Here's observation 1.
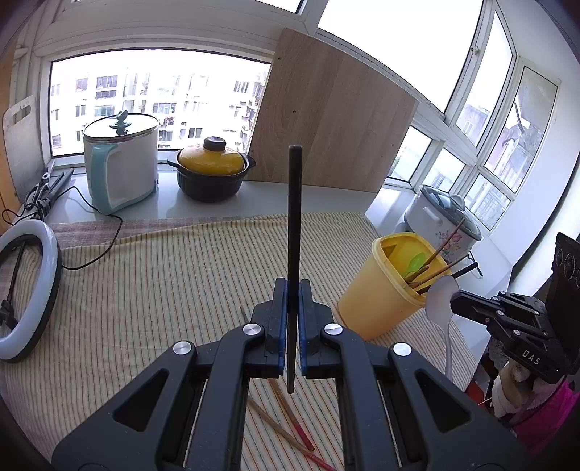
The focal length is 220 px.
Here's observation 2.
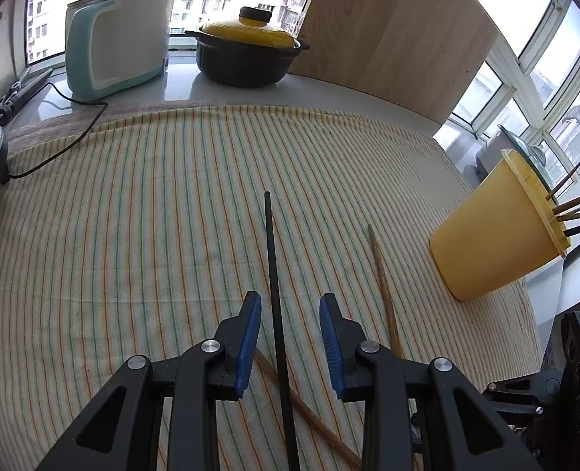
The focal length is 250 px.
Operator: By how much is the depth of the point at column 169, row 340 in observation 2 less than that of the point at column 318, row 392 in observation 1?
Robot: 10.7 cm
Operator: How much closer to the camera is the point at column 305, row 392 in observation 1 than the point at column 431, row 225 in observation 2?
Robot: 4.5 cm
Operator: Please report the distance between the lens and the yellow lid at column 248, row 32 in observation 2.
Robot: Approximately 24.6 cm
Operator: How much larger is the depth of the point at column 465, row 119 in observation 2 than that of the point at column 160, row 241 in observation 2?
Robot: Approximately 63.6 cm
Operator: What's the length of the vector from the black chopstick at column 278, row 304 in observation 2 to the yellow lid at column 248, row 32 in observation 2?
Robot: Approximately 33.4 cm
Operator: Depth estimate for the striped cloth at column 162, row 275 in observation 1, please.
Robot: Approximately 28.6 cm
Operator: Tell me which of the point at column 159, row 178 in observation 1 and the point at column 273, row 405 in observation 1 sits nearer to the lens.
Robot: The point at column 273, row 405 in observation 1
